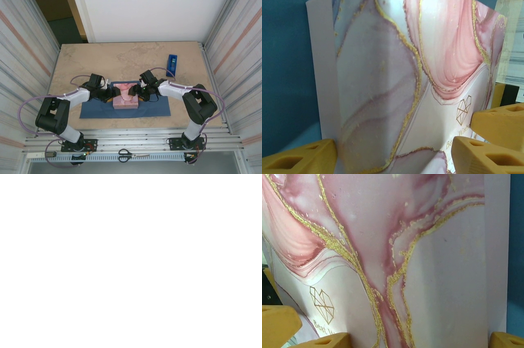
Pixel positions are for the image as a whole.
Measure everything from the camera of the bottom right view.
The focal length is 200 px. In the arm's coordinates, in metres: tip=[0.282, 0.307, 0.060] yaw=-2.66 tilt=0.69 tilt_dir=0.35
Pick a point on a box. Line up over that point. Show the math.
Box: at (425, 251)
Going straight down, the gripper lands at: (420, 341)
Gap right in the image ≈ 0.020 m
Gap up in the image ≈ 0.054 m
Image right, in the arm's axes = (cos(yaw), sin(yaw)) = (cos(-2.66), sin(-2.66)) = (-0.886, -0.463)
Image up, in the arm's axes = (-sin(yaw), cos(yaw)) = (0.463, -0.886)
Move = gap right * image right + gap up * image up = 0.020 * (-0.886, -0.463) + 0.054 * (0.463, -0.886) = (0.007, -0.057) m
New position = tip + move = (0.282, 0.307) + (0.007, -0.057) = (0.289, 0.250) m
Length of the move = sqrt(0.007^2 + (-0.057)^2) = 0.057 m
Lined up already (within 0.02 m)? 0.057 >= 0.02, so no
